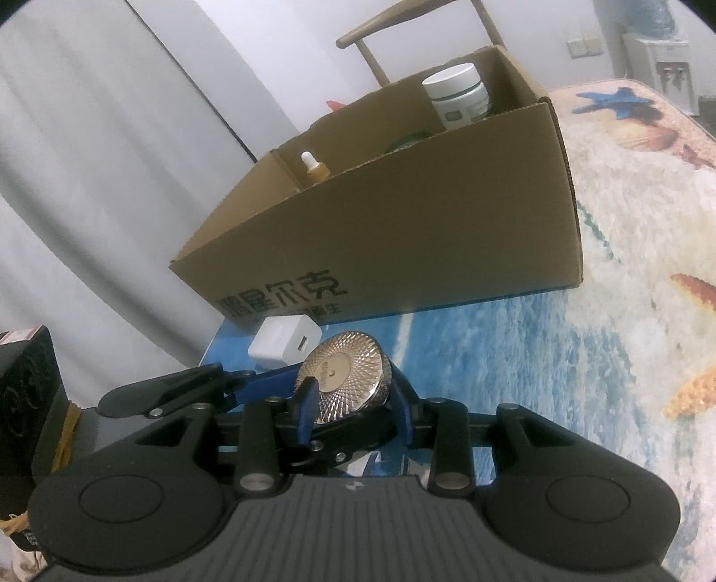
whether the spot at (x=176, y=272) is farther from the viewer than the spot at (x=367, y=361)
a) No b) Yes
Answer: b)
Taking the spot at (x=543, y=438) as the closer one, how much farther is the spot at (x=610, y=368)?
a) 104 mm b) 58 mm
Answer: b)
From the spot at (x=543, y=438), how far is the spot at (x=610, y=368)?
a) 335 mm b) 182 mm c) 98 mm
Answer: c)
